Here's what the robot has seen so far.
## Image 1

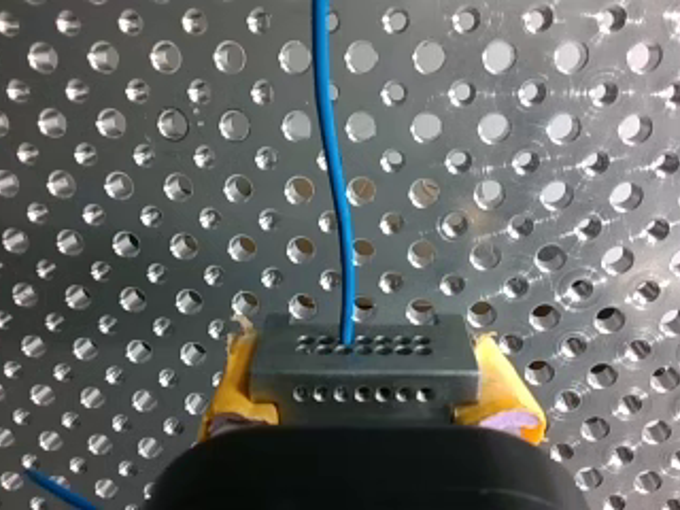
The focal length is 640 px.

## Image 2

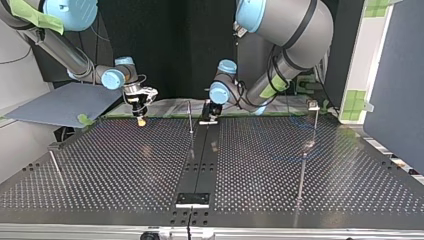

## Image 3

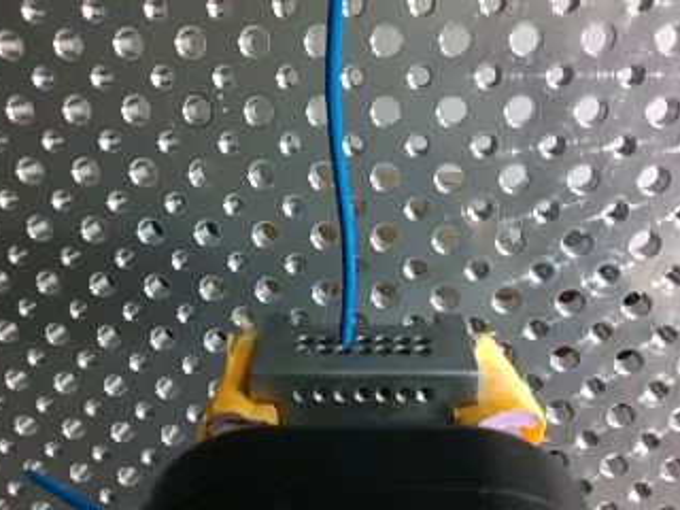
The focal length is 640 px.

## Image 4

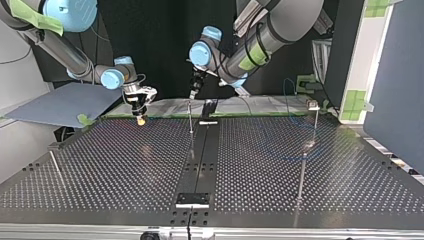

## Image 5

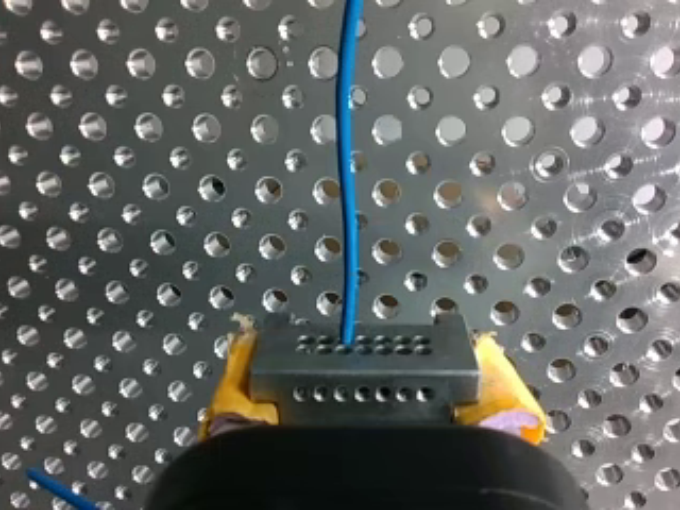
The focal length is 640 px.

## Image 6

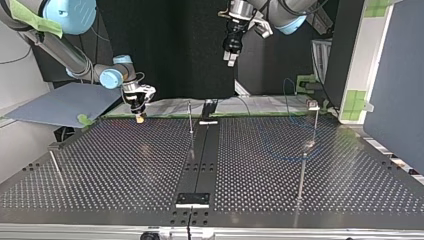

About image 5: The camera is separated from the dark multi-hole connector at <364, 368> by 118 millimetres.
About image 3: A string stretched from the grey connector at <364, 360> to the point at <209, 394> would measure 135 millimetres.
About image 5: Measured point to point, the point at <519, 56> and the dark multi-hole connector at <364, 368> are 118 millimetres apart.
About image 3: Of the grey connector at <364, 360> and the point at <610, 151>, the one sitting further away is the point at <610, 151>.
